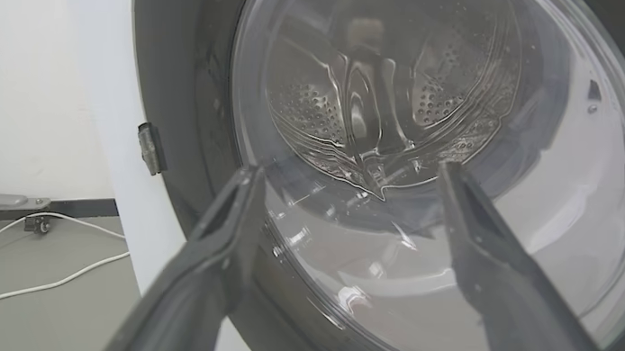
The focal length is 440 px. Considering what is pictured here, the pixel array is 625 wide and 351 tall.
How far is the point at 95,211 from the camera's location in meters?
1.219

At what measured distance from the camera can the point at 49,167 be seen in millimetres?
1162

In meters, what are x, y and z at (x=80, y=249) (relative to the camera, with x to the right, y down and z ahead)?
(-0.540, 0.173, 1.101)

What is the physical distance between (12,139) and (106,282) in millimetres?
446

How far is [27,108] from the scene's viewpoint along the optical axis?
1086mm

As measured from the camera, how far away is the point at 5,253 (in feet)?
3.667

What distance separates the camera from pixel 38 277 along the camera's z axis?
3.369 ft

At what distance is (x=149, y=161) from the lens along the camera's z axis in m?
0.429

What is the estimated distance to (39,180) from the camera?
117.8 centimetres

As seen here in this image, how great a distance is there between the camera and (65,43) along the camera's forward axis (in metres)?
0.997

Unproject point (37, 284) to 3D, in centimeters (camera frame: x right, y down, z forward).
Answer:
(-58.2, 23.2, 100.5)

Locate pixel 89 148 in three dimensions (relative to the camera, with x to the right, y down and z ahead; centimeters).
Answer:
(-53.6, -6.8, 112.3)

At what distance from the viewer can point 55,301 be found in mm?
950
